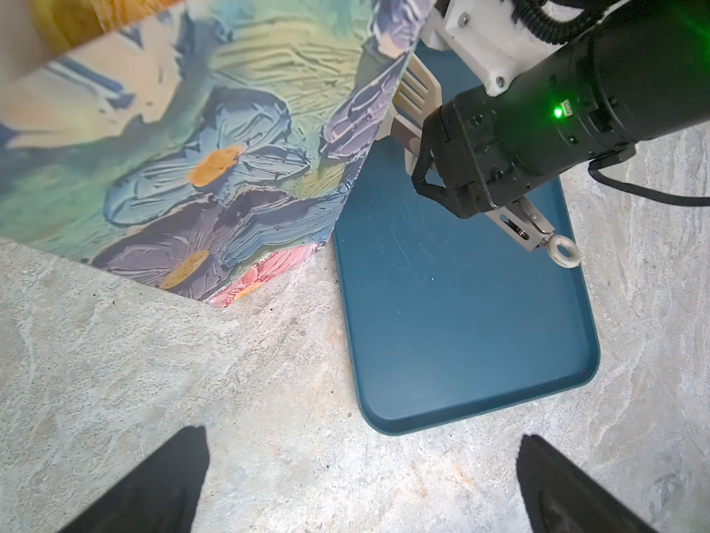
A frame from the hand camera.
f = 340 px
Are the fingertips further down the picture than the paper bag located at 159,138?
yes
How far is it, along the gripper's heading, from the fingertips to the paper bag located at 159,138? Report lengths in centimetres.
2.3 centimetres
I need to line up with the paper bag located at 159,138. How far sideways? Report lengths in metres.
0.048 metres left
